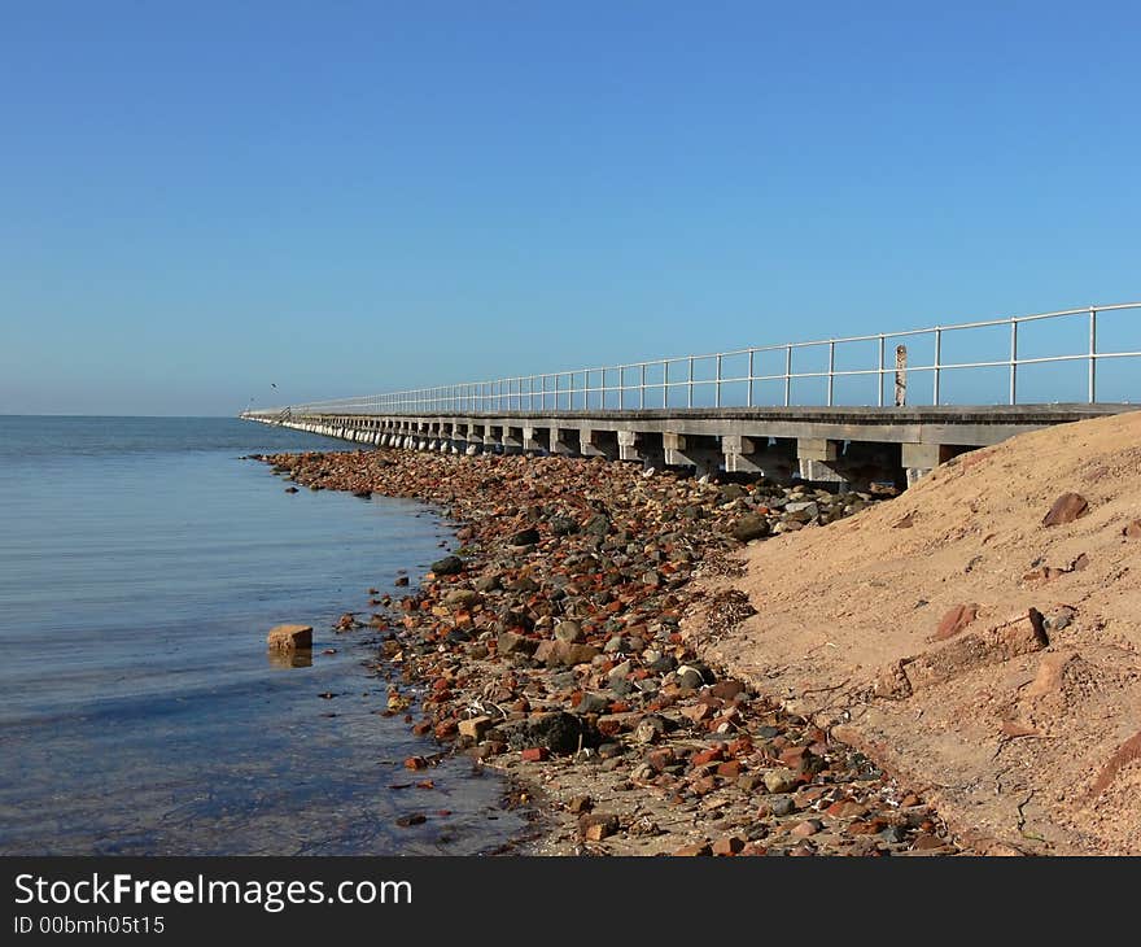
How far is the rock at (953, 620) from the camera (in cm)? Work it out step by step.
Edges: (933, 640), (976, 604)
Real size ≈ 38.2 cm
Size in pixels = √((976 - 933)² + (640 - 604)²) = 56 px
Focal length ≈ 1180 px
Depth = focal length × real size / size in pixels = 1180 × 38.2 / 56 = 804.9 cm
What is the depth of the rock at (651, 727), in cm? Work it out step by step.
Edges: (634, 730), (666, 730)
Real size ≈ 21.0 cm
Size in pixels = 666 - 634 = 32 px
Depth = focal length × real size / size in pixels = 1180 × 21.0 / 32 = 774.4 cm
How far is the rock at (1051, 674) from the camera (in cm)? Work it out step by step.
Edges: (1028, 695), (1076, 654)
Real size ≈ 36.4 cm
Size in pixels = √((1076 - 1028)² + (695 - 654)²) = 63 px
Depth = focal length × real size / size in pixels = 1180 × 36.4 / 63 = 681.8 cm
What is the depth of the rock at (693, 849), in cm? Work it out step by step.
Edges: (673, 852), (712, 851)
Real size ≈ 19.1 cm
Size in pixels = √((712 - 673)² + (852 - 851)²) = 39 px
Depth = focal length × real size / size in pixels = 1180 × 19.1 / 39 = 577.9 cm
